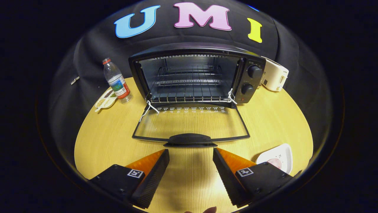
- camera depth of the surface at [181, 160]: 18.0 cm.
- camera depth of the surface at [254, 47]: 44.3 cm.
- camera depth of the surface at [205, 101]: 26.2 cm.
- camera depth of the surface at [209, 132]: 23.2 cm.
